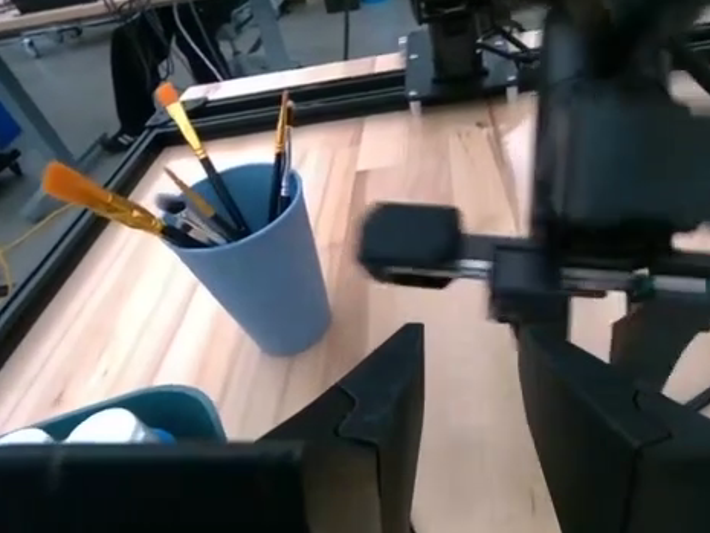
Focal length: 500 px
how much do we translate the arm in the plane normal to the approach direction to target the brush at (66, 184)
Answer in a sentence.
Translate 16 cm to the left and 2 cm up.
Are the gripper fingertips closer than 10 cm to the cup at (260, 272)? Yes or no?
no
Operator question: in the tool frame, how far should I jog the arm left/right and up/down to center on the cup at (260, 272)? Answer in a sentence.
Aligning the claw with the cup at (260, 272) in gripper coordinates takes 10 cm to the left and 4 cm down.
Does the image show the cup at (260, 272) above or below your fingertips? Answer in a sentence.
The cup at (260, 272) appears above the fingertips in the image.
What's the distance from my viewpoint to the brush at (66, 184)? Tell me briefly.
Somewhere near 20 cm.
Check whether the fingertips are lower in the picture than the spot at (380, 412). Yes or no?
No.
